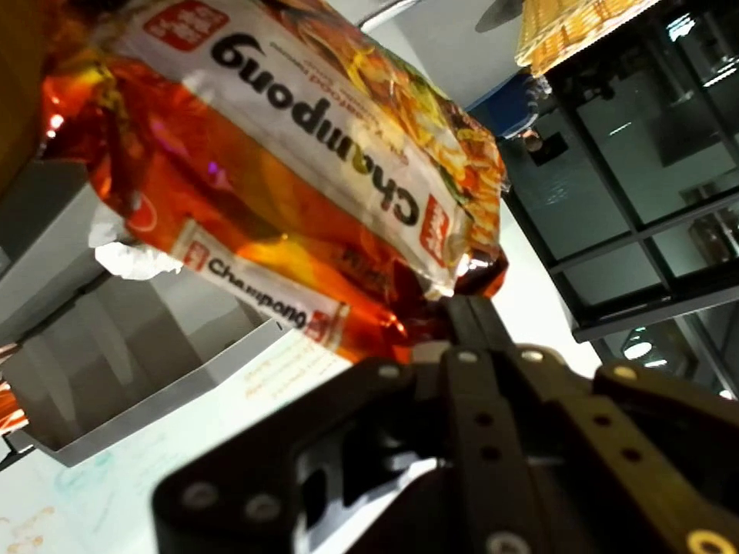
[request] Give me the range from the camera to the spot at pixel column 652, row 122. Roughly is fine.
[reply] 5.9 m, roughly.
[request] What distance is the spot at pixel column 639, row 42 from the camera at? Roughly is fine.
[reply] The spot at pixel column 639, row 42 sits about 5.8 m away.
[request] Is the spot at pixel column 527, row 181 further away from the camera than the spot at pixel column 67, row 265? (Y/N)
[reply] Y
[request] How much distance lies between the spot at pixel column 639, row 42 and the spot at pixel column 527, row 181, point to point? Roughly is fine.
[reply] roughly 1.8 m
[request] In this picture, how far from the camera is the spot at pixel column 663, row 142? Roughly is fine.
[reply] 5.8 m or so.
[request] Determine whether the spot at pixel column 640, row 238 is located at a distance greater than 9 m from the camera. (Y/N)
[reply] N
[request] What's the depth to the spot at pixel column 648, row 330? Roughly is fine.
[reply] Depth: 6.0 m.
